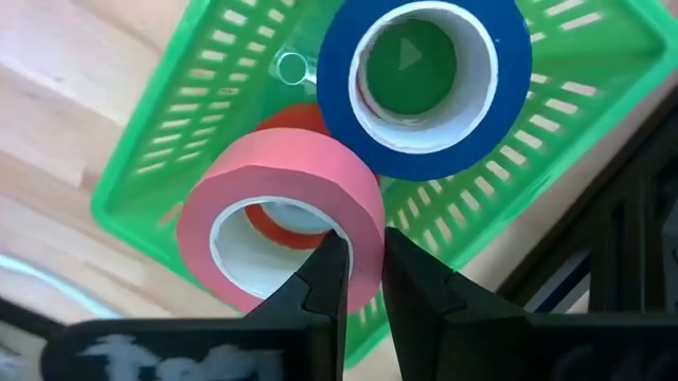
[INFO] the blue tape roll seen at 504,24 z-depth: 4 inches.
